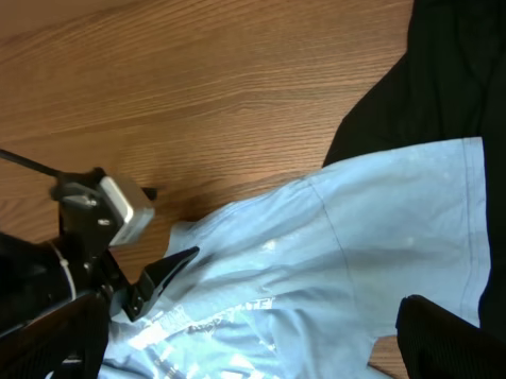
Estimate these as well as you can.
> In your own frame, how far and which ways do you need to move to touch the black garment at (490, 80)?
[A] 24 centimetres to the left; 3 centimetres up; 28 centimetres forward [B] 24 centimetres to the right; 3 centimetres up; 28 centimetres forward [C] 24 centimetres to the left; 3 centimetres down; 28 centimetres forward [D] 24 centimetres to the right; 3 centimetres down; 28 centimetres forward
[B]
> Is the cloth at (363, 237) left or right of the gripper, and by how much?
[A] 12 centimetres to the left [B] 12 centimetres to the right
[B]
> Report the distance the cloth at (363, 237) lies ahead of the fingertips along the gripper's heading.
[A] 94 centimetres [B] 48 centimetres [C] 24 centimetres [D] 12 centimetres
[C]
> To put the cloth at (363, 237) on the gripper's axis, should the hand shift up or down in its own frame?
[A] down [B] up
[A]
